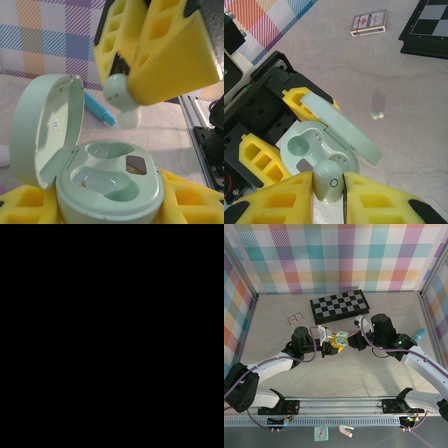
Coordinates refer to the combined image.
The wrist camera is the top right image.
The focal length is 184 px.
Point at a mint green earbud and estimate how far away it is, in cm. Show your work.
Location: (328, 181)
Edges: (327, 159), (329, 203)
Apparent size = sqrt((329 - 327)**2 + (203 - 159)**2) = 44 px
Actual size ~ 2.0 cm
Depth = focal length * actual size / apparent size = 184 * 2.0 / 44 = 8.4 cm
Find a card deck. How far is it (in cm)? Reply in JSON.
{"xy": [368, 22], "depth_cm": 47.2}
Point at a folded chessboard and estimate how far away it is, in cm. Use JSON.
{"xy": [444, 28], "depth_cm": 34.4}
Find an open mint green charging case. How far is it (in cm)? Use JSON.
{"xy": [312, 148], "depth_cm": 12.5}
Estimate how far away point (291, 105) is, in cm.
13.8
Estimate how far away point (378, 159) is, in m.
0.100
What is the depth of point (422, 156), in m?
0.303
